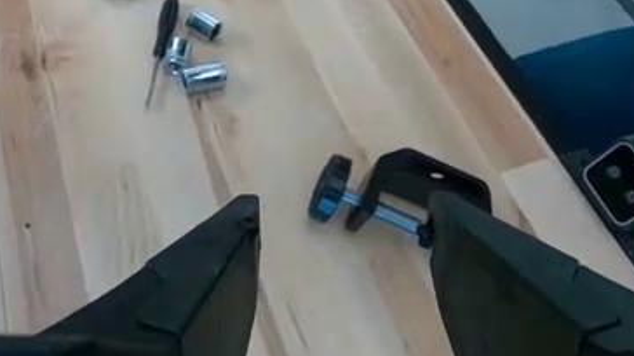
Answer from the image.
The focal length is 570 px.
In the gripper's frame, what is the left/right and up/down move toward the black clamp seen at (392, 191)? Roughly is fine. To line the gripper up with the black clamp seen at (392, 191) in its own frame, it should move 4 cm right and 10 cm down.
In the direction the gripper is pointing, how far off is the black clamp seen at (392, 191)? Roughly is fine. The gripper's remaining advance to be level with the black clamp seen at (392, 191) is 20 cm.
